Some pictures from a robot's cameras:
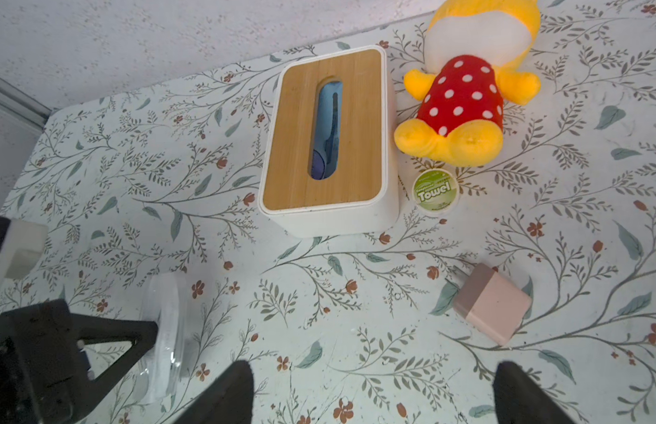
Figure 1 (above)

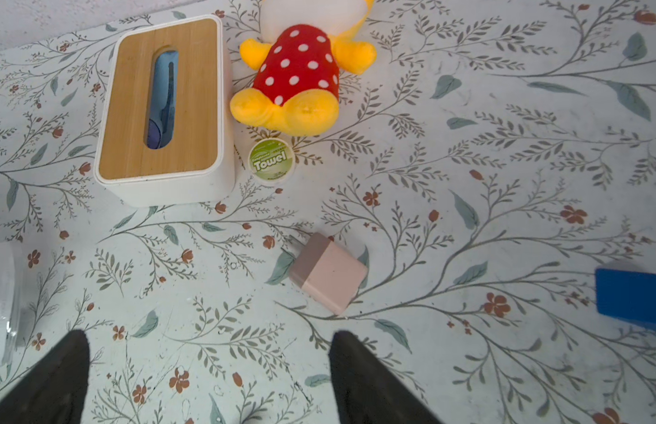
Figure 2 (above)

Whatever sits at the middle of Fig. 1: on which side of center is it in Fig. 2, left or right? left
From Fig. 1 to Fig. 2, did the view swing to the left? no
